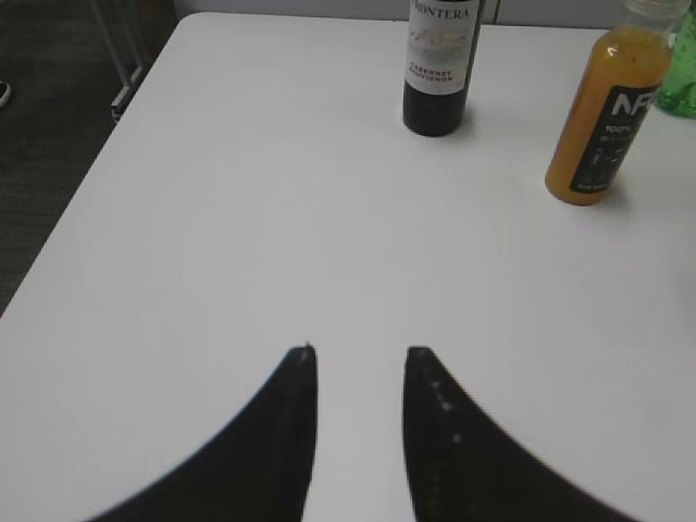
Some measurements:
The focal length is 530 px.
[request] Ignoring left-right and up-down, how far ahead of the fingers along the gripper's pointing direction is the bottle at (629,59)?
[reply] 28.0 centimetres.
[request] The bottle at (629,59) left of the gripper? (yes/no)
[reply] No.
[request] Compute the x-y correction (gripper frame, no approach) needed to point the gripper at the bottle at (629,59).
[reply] Right: 18.1 centimetres / up: 6.3 centimetres.
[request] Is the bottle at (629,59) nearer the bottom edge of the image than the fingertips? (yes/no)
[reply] No.
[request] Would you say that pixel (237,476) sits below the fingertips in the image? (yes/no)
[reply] Yes.
